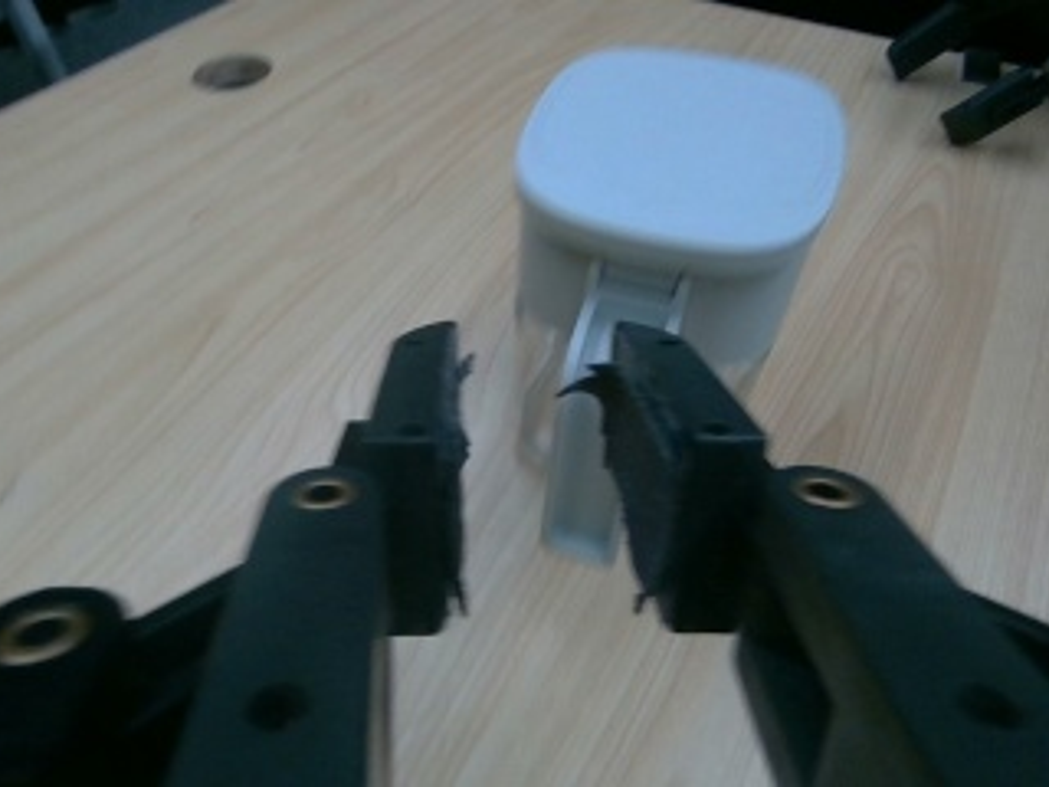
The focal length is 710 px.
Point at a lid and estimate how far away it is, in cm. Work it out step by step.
Pixel: (680, 142)
Edge pixels: (530, 124), (835, 185)
Size in the image = √((835 - 530)² + (185 - 124)²) = 311 px
Actual size ≈ 7.5 cm
Distance = focal length · actual size / size in the image = 710 · 7.5 / 311 = 17.1 cm
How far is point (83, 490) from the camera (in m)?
0.24
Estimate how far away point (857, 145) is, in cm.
38.4
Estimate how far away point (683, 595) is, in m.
0.08
